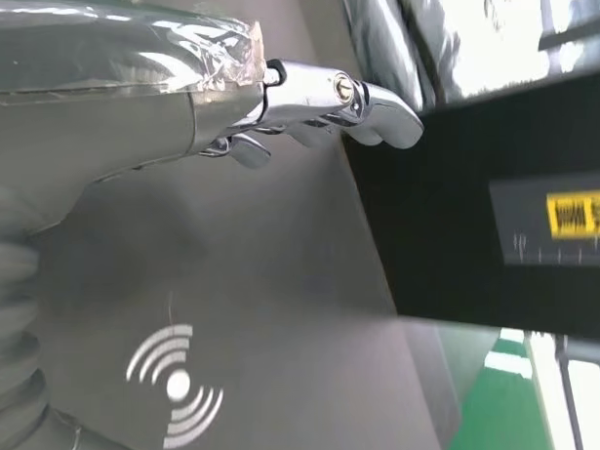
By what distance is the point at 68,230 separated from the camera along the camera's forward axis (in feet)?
0.472

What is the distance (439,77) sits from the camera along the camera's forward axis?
27.0cm

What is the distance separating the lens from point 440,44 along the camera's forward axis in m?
0.265

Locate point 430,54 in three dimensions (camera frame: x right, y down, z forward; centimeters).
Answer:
(8.4, -10.9, 26.7)

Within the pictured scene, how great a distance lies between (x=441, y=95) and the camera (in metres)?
0.273

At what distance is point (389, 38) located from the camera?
0.873ft

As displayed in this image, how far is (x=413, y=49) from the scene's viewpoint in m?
0.268

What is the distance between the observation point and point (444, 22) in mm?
262

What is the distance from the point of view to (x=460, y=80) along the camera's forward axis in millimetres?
272

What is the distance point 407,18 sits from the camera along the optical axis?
265 millimetres
